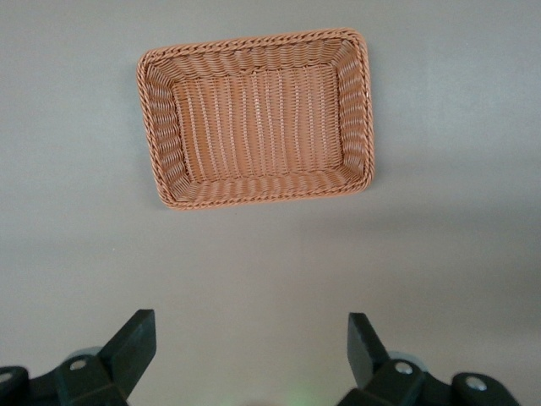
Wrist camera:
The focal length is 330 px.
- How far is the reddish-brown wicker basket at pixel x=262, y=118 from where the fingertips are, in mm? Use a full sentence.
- The Euclidean distance from the gripper fingertips to the reddish-brown wicker basket at pixel x=262, y=118 is 441 millimetres.
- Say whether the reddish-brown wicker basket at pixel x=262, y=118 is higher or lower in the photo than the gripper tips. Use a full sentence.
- The reddish-brown wicker basket at pixel x=262, y=118 is higher in the photo.
